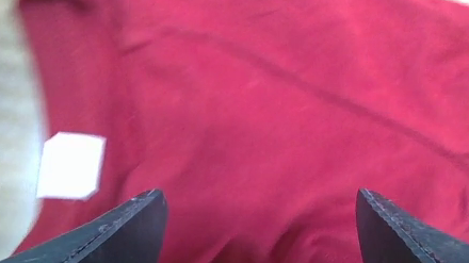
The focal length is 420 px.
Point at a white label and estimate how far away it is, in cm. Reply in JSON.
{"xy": [71, 165], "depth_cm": 18.7}
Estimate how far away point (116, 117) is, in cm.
20.5
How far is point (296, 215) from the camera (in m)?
0.22
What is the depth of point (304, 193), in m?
0.22
